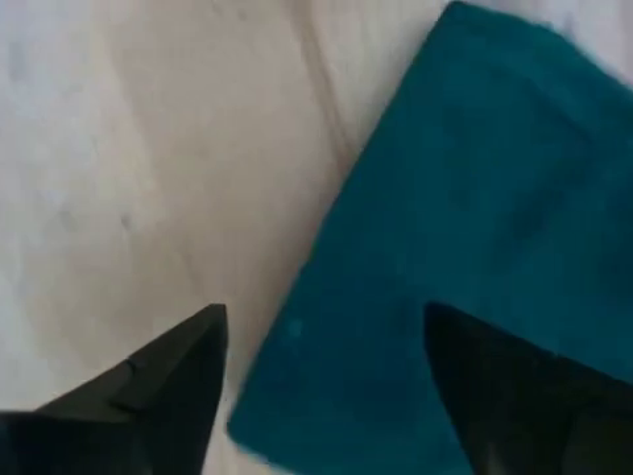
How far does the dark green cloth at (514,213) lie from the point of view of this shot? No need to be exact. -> 12 centimeters
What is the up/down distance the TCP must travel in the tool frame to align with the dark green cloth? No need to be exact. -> 2 centimeters up
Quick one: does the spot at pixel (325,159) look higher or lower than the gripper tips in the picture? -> higher
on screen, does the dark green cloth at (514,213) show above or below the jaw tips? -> above
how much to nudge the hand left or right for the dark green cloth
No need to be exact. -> 6 centimeters right
